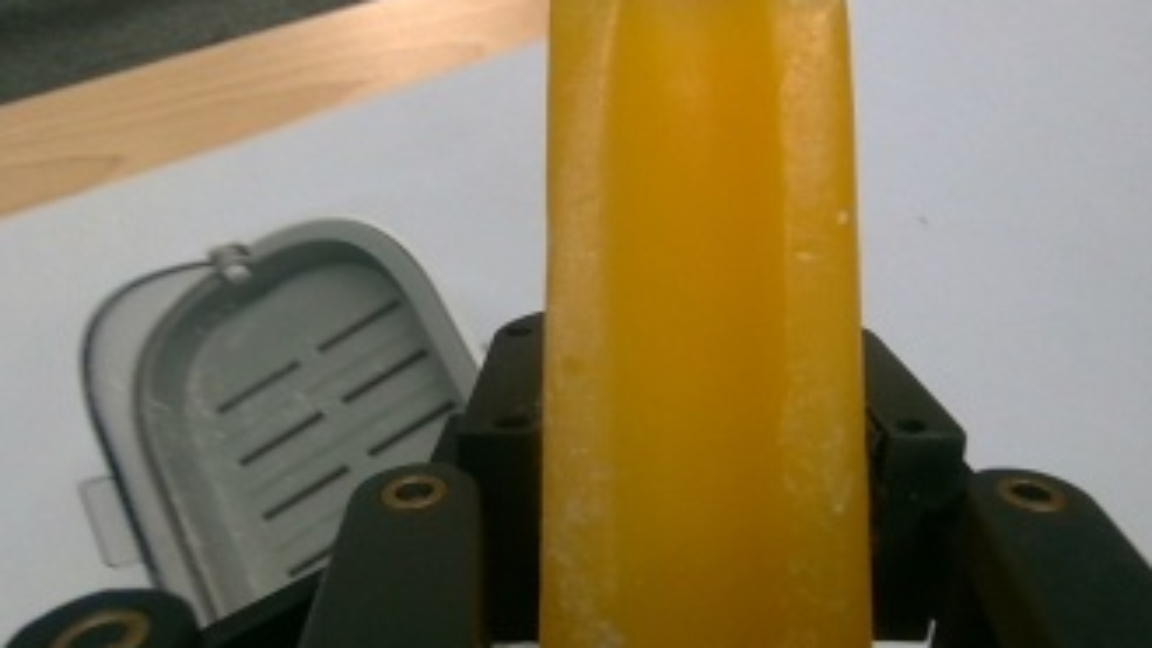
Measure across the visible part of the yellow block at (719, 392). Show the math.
Physical span ≈ 3.1 cm
Edges: (547, 392), (859, 392)
Span in the image = 859 − 547 = 312 px
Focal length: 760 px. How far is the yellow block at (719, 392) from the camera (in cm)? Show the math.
Depth = focal length × physical span ÷ span in the image = 760 × 3.1 ÷ 312 = 7.6 cm
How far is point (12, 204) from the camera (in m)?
0.257
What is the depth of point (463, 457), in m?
0.084
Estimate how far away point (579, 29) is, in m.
0.081
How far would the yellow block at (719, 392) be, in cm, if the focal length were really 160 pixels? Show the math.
Depth = focal length × physical span ÷ span in the image = 160 × 3.1 ÷ 312 = 1.6 cm
